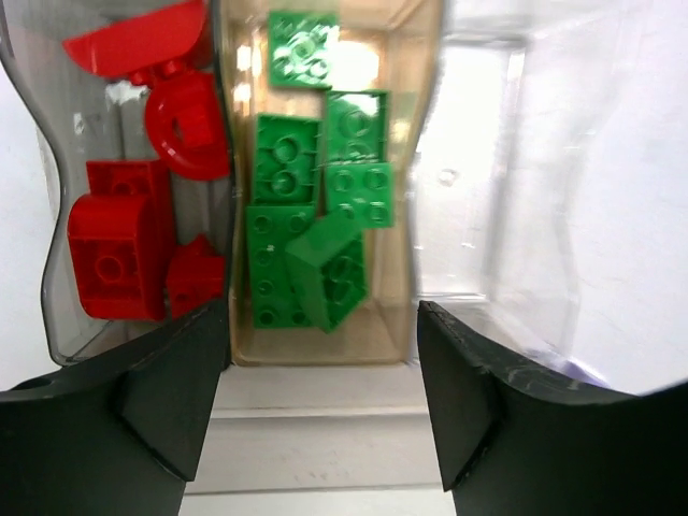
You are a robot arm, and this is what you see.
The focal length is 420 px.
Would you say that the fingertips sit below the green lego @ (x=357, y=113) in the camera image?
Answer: yes
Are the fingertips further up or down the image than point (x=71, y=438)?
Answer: up
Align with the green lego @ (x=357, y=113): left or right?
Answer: right
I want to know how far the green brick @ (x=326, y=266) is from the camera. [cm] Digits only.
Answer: 19
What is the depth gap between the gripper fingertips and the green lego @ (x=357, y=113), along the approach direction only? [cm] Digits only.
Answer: 11
